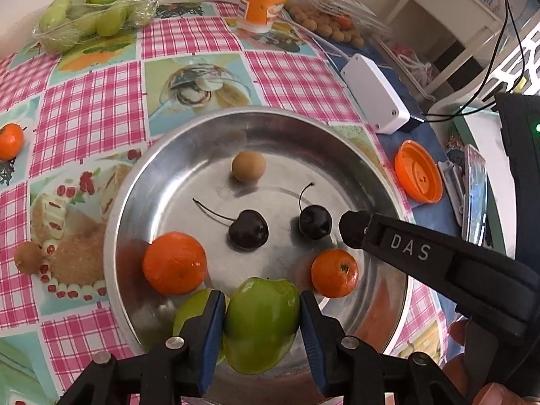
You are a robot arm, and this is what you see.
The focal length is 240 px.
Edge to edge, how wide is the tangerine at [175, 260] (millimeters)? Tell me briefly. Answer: About 38 millimetres across.
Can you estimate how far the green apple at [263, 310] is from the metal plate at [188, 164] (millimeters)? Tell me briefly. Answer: Approximately 125 millimetres.
